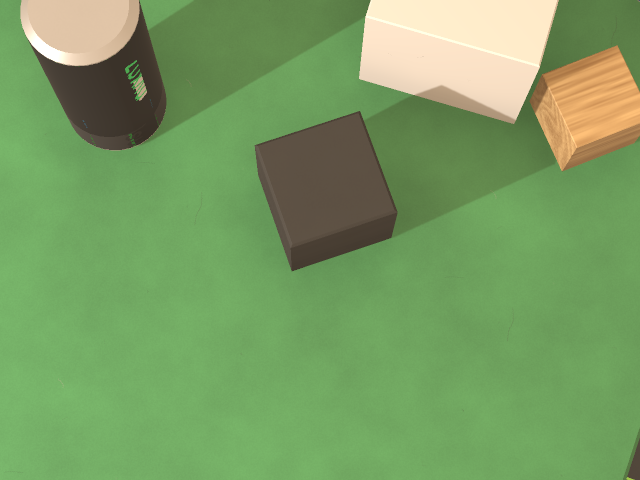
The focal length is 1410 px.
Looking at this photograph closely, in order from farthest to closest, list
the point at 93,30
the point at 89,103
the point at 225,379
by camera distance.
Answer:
1. the point at 225,379
2. the point at 89,103
3. the point at 93,30

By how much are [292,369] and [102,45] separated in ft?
0.657

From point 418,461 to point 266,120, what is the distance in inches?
7.75

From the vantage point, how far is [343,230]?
2.243ft

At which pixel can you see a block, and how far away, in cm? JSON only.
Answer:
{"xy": [588, 107], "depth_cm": 71.2}

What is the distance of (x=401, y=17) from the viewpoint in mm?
675

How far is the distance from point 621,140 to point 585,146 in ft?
0.101

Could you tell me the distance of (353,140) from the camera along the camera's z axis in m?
0.693

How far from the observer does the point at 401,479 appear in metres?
0.709

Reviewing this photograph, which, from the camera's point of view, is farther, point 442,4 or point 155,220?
point 155,220

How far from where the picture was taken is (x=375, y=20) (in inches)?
26.60

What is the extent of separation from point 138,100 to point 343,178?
10.7cm

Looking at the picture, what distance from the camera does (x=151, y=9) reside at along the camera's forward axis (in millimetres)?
767

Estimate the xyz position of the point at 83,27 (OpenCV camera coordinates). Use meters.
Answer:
(-0.104, -0.094, 0.622)

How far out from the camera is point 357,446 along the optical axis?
71.3cm

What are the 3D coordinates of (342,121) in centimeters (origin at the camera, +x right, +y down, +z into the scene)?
(1.1, -5.8, 69.5)

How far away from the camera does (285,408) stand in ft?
2.352

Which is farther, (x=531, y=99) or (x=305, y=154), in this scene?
(x=531, y=99)
